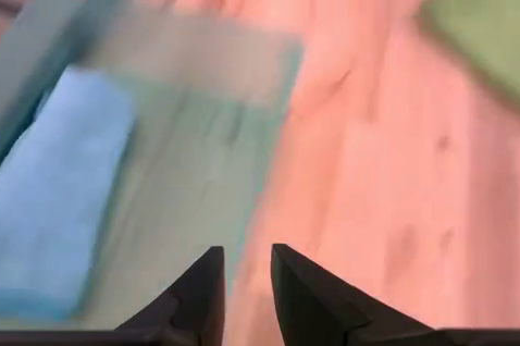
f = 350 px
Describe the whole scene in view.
A blurry view looks down on a pinkish wood-grain surface, with two dark gripper fingers at the bottom edge. On the left, a light blue item lies in a see-through, greenish area beside a grey-blue edge. Part of a green object shows in the top right corner.

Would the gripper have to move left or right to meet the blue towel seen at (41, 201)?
Left

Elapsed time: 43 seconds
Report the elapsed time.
43 seconds

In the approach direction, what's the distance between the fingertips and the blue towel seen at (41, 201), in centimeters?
8.7 centimetres

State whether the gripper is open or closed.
The gripper is partly open, with a gap between its fingers.

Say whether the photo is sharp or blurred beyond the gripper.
It is blurred.

